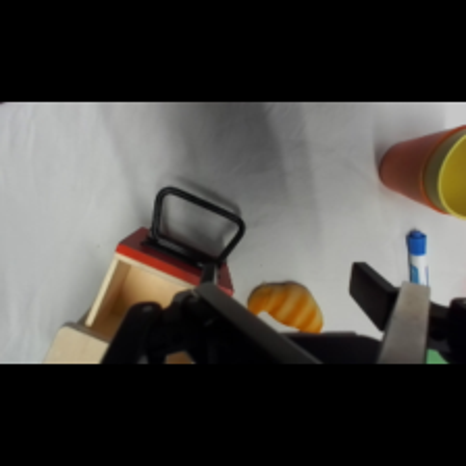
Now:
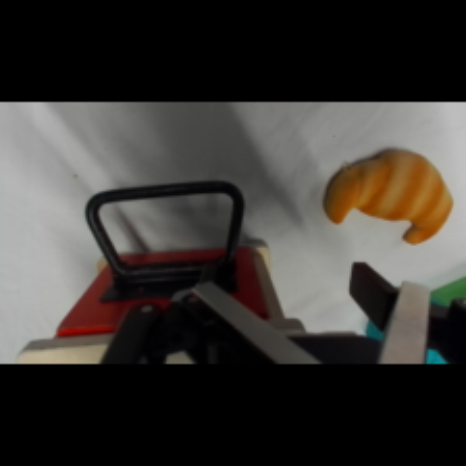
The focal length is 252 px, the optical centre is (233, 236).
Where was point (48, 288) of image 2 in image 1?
[49, 310]
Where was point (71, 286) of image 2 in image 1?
[66, 312]
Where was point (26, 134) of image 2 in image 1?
[76, 219]
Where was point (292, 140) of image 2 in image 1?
[234, 261]
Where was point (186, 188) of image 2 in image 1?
moved
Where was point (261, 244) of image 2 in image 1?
hidden
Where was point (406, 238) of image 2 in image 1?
hidden
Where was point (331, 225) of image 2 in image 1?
hidden
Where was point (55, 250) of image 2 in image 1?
[65, 287]
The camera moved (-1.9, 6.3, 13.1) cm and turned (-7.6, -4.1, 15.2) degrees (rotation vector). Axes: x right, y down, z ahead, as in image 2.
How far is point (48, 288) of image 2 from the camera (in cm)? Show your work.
Match in image 1: (49, 310)
Lens distortion: small
Corrected for the turn = (49, 310) rotated by (7.6, 4.1, -15.2) degrees = (101, 312)
Shift in x = 101 - 48 = 53 px
Pixels from centre = 101 - 233 = -132 px
Depth = (focal length * move right - pixels from centre * move ahead) / shift = (252 * (-1.9) - (-132) * 13.1) / 53 = (-478.8 - (-1729.2)) / 53 = 1250.4 / 53 = 23.6 cm
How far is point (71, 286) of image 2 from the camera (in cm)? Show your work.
Match in image 1: (66, 312)
Lens distortion: small
Corrected for the turn = (66, 312) rotated by (7.6, 4.1, -15.2) degrees = (116, 310)
Shift in x = 116 - 71 = 45 px
Pixels from centre = 116 - 233 = -117 px
Depth = (focal length * move right - pixels from centre * move ahead) / shift = (252 * (-1.9) - (-117) * 13.1) / 45 = (-478.8 - (-1532.7)) / 45 = 1053.9 / 45 = 23.4 cm
